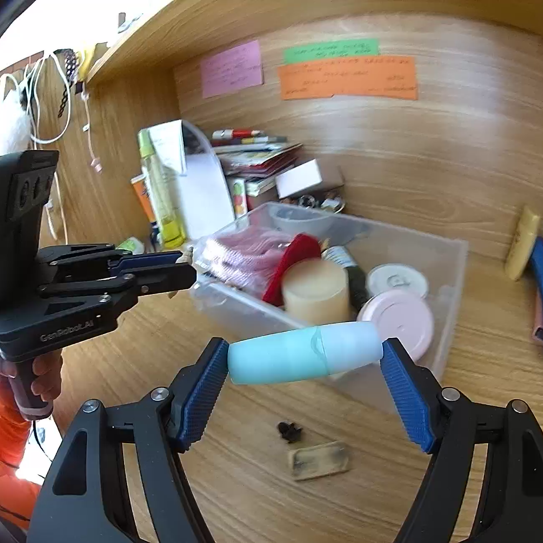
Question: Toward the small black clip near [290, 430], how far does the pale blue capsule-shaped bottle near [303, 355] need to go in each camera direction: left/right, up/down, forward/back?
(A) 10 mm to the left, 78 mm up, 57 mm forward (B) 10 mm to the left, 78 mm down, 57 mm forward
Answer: (B) 10 mm to the left, 78 mm down, 57 mm forward

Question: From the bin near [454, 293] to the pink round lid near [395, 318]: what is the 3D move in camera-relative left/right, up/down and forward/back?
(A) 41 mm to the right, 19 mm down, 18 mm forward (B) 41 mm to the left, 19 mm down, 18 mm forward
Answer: (B) 41 mm to the left, 19 mm down, 18 mm forward

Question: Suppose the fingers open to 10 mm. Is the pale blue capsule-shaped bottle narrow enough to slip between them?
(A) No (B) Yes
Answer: (A) No

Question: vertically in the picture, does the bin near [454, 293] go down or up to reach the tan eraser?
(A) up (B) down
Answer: (B) down

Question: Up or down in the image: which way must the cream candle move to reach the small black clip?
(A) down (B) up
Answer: (A) down

